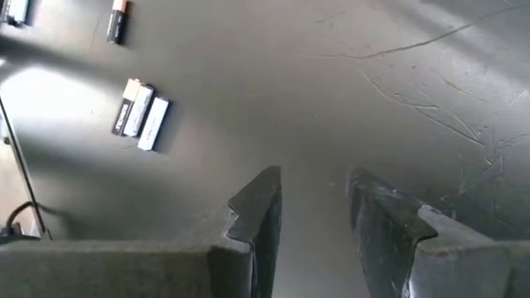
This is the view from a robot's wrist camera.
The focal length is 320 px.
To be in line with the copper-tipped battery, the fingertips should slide 6.2 inches left.
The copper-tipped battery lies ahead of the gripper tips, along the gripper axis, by 8.3 inches.
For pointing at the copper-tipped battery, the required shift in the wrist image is up.
